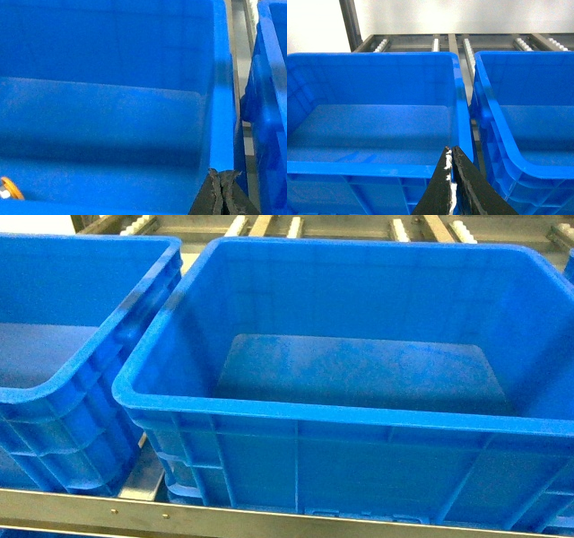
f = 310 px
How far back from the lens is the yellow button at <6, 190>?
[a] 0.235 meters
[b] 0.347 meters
b
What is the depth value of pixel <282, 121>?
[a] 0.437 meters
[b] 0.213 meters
b
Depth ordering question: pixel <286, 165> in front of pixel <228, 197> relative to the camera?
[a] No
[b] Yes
a
